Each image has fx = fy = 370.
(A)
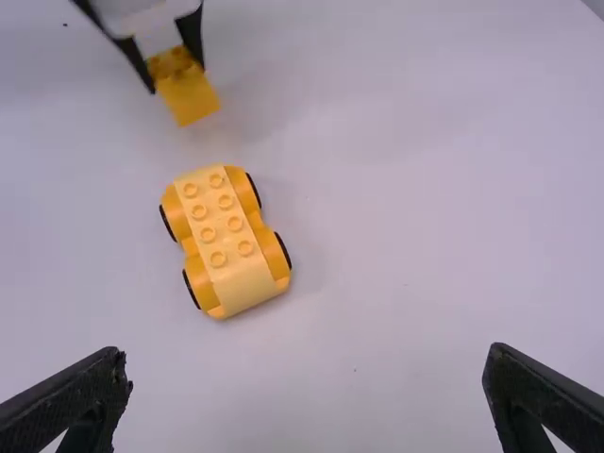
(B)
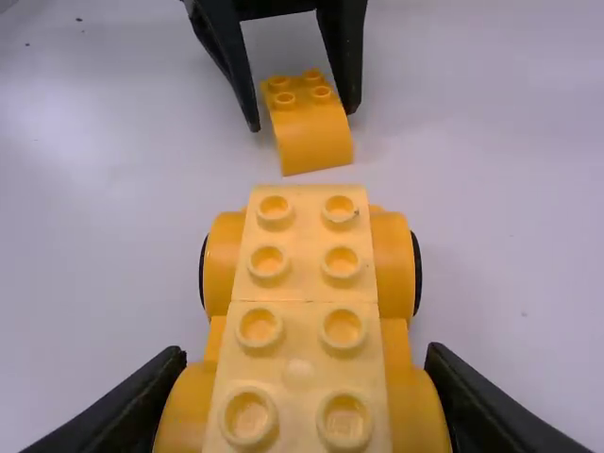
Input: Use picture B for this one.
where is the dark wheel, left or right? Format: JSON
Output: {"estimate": "right"}
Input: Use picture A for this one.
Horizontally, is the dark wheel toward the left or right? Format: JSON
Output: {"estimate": "left"}
